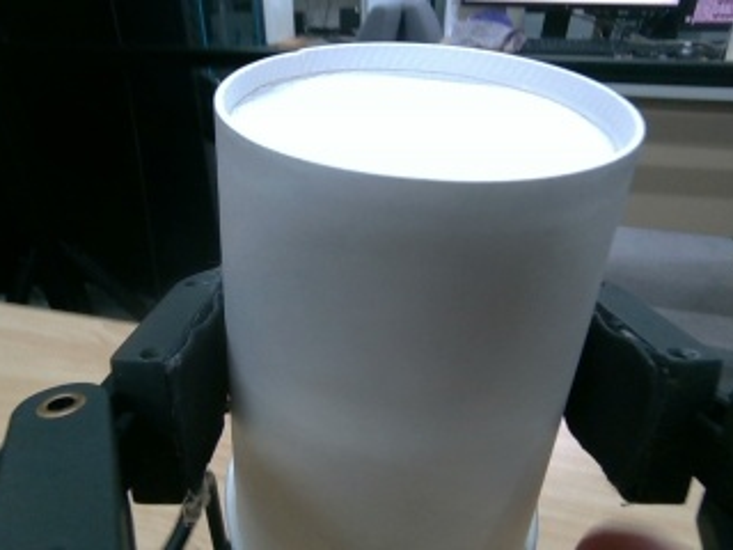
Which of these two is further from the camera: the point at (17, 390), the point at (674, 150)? the point at (674, 150)
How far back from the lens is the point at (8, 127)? 1148 mm
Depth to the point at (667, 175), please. 1327 mm
